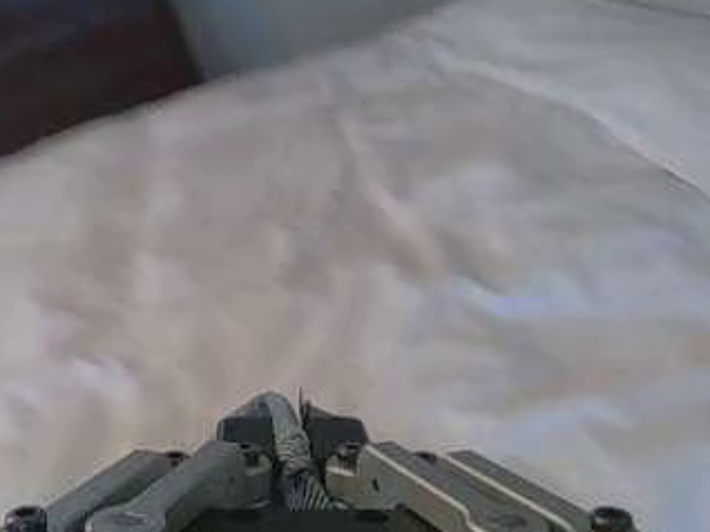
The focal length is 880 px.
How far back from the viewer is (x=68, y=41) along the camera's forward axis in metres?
2.967

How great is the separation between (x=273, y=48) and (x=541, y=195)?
2926 mm

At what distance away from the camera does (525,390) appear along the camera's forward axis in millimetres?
633

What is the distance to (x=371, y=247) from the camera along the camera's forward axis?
2.868 feet

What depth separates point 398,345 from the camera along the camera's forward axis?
2.363 feet

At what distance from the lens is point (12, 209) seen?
134.0 centimetres

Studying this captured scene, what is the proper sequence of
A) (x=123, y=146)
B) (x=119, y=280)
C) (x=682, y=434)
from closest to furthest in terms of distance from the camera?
1. (x=682, y=434)
2. (x=119, y=280)
3. (x=123, y=146)

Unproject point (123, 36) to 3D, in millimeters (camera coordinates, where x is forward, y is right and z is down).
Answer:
(3005, -820, -815)

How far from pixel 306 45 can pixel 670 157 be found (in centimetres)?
293.6

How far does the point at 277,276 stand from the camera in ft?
2.814

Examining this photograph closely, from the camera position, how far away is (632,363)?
622 mm

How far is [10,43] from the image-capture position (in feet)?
9.606

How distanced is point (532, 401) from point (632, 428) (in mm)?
74

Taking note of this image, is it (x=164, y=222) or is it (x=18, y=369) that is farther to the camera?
(x=164, y=222)

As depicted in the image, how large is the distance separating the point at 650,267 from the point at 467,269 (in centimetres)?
14.6

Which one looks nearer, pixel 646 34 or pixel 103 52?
pixel 646 34

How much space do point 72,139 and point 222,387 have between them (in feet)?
3.272

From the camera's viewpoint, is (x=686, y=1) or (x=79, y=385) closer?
(x=79, y=385)

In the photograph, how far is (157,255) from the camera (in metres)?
1.024

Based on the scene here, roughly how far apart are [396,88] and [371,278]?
0.648m

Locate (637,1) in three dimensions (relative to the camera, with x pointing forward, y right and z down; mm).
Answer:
(1140, 353, -335)

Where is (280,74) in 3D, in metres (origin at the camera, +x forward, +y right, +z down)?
(1.652, -0.144, -0.365)

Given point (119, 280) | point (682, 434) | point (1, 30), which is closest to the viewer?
point (682, 434)
